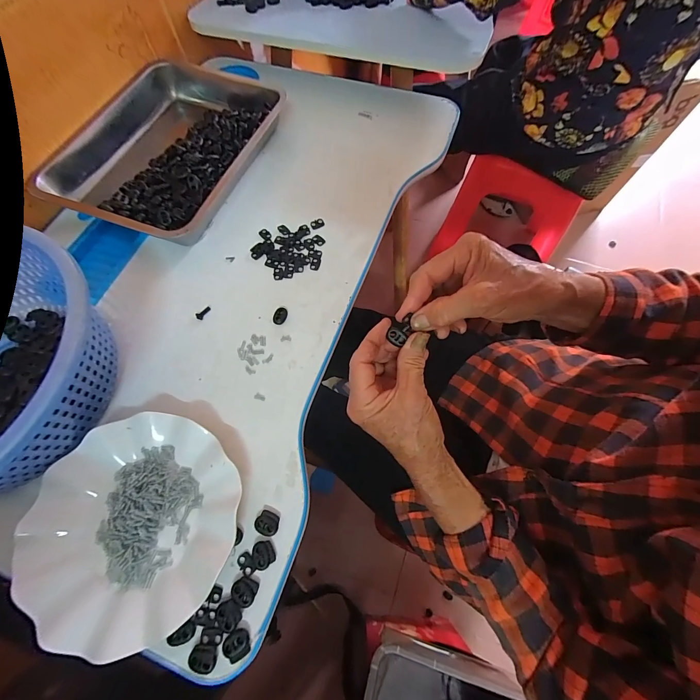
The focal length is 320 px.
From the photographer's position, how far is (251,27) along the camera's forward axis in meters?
0.513

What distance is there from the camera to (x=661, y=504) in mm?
236

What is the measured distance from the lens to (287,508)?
0.302 meters

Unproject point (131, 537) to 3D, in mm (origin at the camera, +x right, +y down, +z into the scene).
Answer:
(-193, 165, 285)

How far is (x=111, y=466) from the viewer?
1.050ft

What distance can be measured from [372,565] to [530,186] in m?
1.005

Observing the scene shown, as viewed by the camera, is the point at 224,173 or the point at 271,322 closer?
the point at 271,322

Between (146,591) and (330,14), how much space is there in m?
0.812

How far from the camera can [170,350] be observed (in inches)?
14.55

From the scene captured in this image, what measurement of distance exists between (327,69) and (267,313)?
496 millimetres

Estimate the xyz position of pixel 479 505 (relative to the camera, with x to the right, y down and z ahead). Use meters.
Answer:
(0.116, 0.139, 0.289)

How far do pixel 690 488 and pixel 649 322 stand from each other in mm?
142

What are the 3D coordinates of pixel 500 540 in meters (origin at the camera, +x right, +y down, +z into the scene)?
(0.126, 0.159, 0.271)

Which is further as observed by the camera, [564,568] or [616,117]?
[616,117]

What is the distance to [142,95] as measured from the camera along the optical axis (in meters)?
0.518

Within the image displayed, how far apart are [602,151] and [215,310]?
2.651 feet

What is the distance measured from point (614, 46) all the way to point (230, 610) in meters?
0.885

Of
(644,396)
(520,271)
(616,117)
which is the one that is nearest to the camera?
(520,271)

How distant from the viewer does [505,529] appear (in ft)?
0.907

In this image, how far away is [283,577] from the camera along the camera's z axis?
28.3 cm

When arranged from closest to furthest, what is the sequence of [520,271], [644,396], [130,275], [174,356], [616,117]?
[520,271], [644,396], [174,356], [130,275], [616,117]

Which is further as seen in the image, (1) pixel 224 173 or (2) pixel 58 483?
(1) pixel 224 173

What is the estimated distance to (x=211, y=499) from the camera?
297 mm
